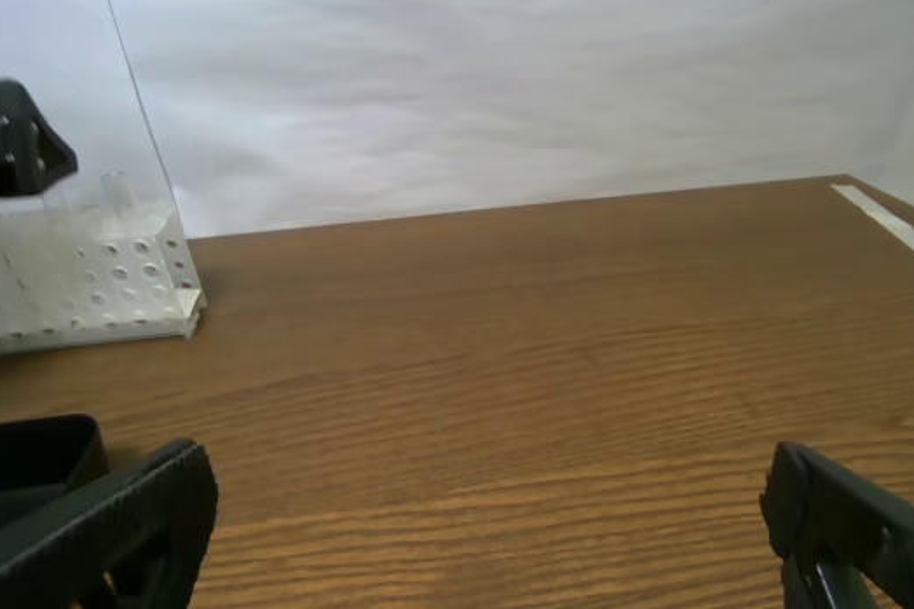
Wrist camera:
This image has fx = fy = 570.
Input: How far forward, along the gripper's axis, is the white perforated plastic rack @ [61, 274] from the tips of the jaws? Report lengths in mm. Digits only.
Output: 264
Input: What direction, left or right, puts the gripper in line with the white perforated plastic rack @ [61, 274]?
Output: left
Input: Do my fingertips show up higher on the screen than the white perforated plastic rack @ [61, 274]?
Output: no
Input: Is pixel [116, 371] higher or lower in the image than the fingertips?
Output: higher
